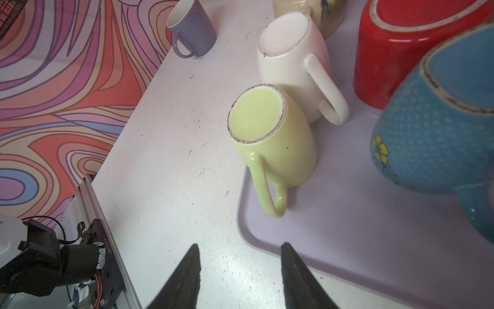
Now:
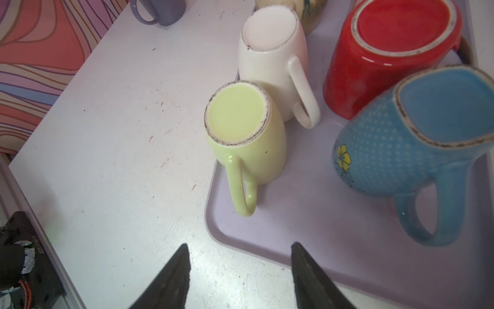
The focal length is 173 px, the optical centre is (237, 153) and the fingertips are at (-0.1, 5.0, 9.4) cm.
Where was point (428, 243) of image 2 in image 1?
out of view
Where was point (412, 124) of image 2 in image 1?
[447, 94]
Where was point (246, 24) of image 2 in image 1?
[262, 35]
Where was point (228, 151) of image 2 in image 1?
[249, 149]
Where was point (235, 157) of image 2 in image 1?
[256, 154]
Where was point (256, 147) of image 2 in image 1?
[276, 143]
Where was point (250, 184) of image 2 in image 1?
[278, 186]
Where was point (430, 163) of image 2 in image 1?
[484, 137]
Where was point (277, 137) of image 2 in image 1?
[299, 133]
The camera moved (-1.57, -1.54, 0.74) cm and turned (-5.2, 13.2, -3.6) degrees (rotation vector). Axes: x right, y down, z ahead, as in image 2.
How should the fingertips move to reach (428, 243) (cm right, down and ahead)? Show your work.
Match in image 1: out of view, so can't triangulate
Depth by eye ≈ 13.2 cm
Right of the camera ≈ 14.6 cm
Down from the camera ≈ 6.4 cm
Offset = (right, down, depth) - fingertips = (14.6, 6.4, 13.2) - (-0.1, 5.0, 9.4) = (14.7, 1.4, 3.8) cm
Between the fingers? no
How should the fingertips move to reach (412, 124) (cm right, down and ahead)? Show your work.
Match in image 1: (447, 94)
Lens distortion: small
Corrected for the turn = (447, 94) rotated by (5.2, -13.2, 3.6) degrees = (376, 100)
Parallax in x = 376 - 412 = -36 px
Pixels from centre = 376 - 237 = 139 px
Depth = (focal length × move right - pixels from centre × move ahead) / parallax = (173 × (-1.57) - 139 × 0.74) / (-36) = (-271.61 - 102.86) / (-36) = -374.47 / (-36) = 10.4 cm
Right of the camera = (x - centre x) × depth / focal length = (412 - 237) × 10.4 / 173 = 10.5 cm
Down from the camera = (y - centre y) × depth / focal length = (124 - 153) × 10.4 / 173 = -1.7 cm
Offset = (right, down, depth) - fingertips = (10.5, -1.7, 10.4) - (-0.1, 5.0, 9.4) = (10.6, -6.7, 1.0) cm
Between the fingers? no
